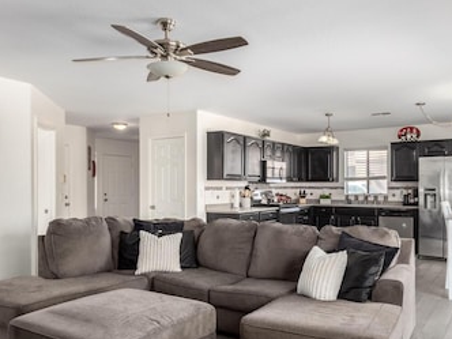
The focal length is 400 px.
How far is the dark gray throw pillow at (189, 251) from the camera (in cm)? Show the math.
Endpoints: (187, 230), (189, 268)
Physical size ≈ 37.2 cm
Size in pixels = √((189 - 187)² + (268 - 230)²) = 38 px
Depth = focal length · physical size / size in pixels = 400 · 37.2 / 38 = 391.6 cm
